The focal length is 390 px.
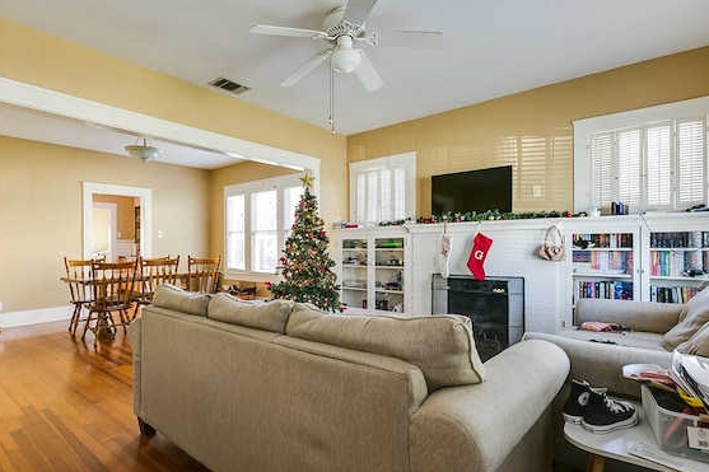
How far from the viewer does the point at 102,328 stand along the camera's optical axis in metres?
4.76

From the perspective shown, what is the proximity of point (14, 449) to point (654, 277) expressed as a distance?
16.5 ft

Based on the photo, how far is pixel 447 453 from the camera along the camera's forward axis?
1.05 meters

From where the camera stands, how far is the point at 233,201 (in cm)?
765

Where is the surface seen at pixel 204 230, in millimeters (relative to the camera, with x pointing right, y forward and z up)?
(-3118, 8028, 103)

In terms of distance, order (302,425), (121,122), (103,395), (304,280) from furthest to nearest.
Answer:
(304,280) → (121,122) → (103,395) → (302,425)

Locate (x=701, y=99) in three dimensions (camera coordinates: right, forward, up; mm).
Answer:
(3127, 3663, 1227)

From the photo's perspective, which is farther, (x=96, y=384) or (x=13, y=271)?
(x=13, y=271)

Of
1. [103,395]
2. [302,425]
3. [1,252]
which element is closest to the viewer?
[302,425]

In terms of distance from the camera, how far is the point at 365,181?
233 inches

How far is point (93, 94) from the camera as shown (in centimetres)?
335

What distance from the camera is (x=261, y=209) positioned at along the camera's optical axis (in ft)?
23.5

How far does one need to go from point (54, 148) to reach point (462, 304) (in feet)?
21.0

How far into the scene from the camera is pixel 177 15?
2.96 meters

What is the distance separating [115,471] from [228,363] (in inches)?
37.0

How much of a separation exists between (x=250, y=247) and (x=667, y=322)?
6052 mm

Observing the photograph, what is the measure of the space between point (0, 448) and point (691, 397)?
329 centimetres

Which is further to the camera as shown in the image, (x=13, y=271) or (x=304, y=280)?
(x=13, y=271)

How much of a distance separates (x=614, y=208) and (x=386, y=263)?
2672 millimetres

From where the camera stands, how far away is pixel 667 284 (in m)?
3.76

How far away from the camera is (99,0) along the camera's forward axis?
2.74 m

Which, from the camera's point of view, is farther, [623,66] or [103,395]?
[623,66]

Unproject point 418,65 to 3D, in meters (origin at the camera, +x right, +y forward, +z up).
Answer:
(0.61, 3.82, 1.64)
